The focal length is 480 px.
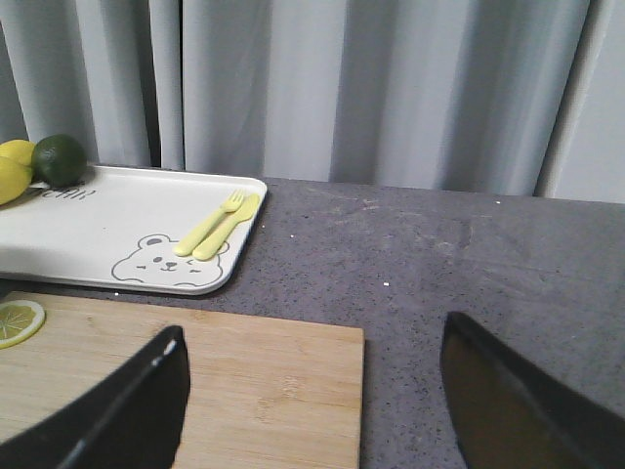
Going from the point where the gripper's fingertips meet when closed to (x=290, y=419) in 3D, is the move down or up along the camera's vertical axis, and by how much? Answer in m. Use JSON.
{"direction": "down", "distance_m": 0.105}

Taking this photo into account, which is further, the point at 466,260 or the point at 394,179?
the point at 394,179

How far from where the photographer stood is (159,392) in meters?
0.092

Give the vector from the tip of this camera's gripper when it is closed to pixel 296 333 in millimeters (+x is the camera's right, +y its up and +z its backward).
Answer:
(-14, -62, -295)

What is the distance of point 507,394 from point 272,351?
32.7cm

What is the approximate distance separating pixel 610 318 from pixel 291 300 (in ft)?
1.016

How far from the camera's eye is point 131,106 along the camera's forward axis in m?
0.718

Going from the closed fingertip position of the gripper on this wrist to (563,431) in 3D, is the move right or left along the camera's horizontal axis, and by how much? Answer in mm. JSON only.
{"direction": "right", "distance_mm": 32}

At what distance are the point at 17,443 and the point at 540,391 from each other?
0.262ft

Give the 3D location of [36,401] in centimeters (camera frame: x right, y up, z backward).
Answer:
(-19.4, -12.6, -34.5)

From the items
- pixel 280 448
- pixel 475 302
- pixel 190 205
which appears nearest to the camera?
pixel 280 448

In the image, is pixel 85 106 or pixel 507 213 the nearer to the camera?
pixel 507 213

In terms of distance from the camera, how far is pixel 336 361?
38.5 cm

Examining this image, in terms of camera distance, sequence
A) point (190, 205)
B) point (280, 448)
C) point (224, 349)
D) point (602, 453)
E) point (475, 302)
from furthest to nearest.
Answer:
point (190, 205) → point (475, 302) → point (224, 349) → point (280, 448) → point (602, 453)

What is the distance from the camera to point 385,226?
0.617m

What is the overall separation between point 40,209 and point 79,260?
0.482ft

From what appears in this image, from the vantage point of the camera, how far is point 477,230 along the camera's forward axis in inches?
24.13

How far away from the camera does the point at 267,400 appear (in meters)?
0.351

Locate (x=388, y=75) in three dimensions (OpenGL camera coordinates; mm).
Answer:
(110, 206, -675)

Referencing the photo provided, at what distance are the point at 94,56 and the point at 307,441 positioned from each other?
61.3 cm

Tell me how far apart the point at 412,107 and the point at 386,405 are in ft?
1.475

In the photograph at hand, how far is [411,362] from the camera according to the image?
16.18 inches

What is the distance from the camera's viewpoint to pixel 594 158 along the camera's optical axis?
2.181ft

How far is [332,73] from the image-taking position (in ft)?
2.189

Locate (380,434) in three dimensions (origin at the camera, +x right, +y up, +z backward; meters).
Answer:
(0.051, -0.152, -0.348)

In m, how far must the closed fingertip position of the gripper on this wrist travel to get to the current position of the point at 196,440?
0.247

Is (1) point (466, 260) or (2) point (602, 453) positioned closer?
(2) point (602, 453)
